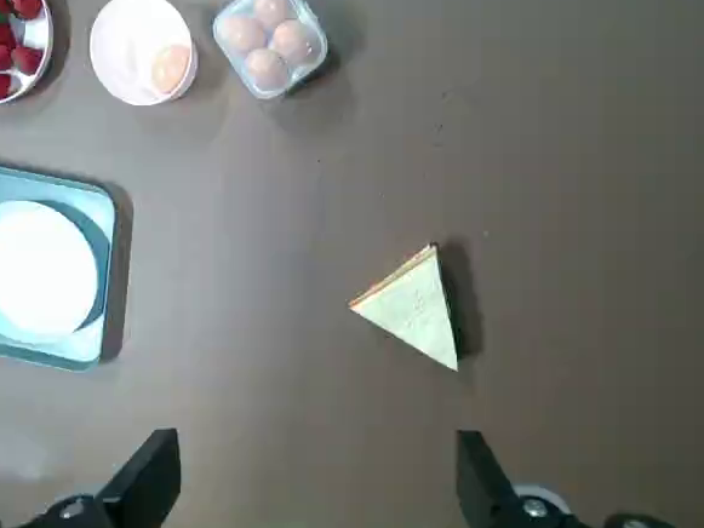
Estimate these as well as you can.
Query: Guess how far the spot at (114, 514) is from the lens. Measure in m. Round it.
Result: It's about 0.10 meters away.
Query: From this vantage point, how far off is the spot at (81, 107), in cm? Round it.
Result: Depth: 58 centimeters.
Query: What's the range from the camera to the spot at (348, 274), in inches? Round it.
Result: Approximately 23 inches.
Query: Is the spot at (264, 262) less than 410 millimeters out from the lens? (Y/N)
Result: N
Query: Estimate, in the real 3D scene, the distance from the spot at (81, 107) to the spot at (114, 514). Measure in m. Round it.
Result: They're about 0.61 meters apart.
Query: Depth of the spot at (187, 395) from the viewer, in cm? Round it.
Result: 63 centimeters or so.
